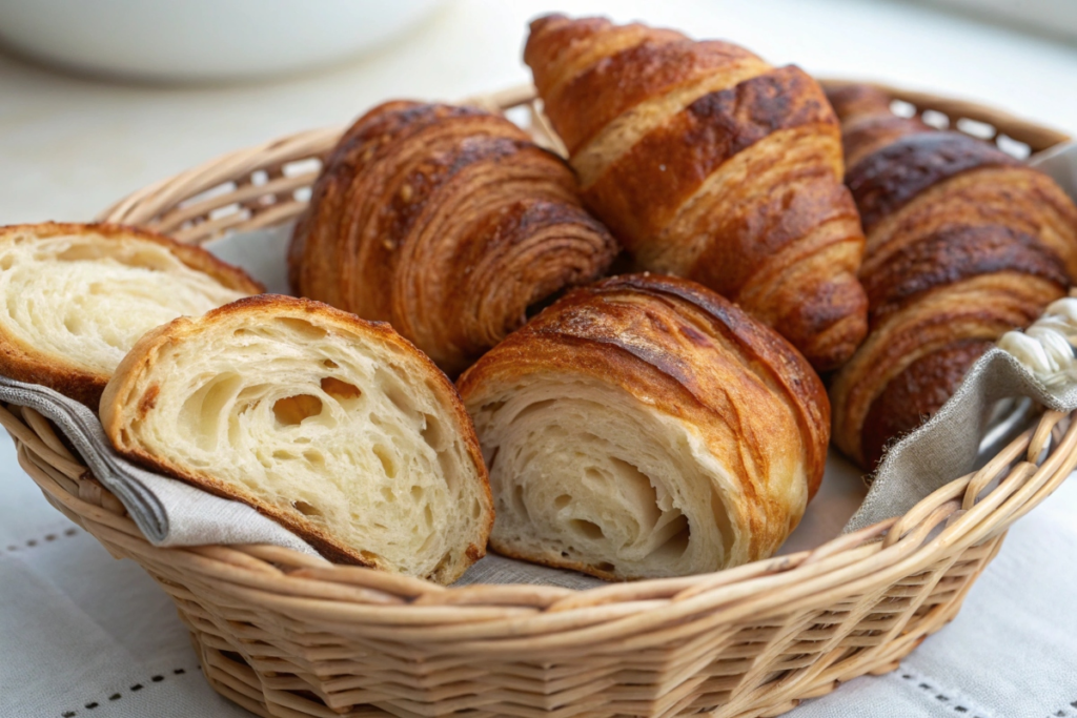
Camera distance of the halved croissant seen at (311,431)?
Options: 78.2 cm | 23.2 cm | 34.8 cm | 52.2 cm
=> 34.8 cm
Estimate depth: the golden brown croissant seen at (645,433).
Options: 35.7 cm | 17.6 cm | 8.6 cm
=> 35.7 cm
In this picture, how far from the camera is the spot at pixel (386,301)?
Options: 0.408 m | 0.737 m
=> 0.408 m
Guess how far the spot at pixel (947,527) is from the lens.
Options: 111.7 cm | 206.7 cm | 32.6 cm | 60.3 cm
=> 32.6 cm
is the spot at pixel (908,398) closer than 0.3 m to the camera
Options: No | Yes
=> No
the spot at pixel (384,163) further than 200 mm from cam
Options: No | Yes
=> Yes
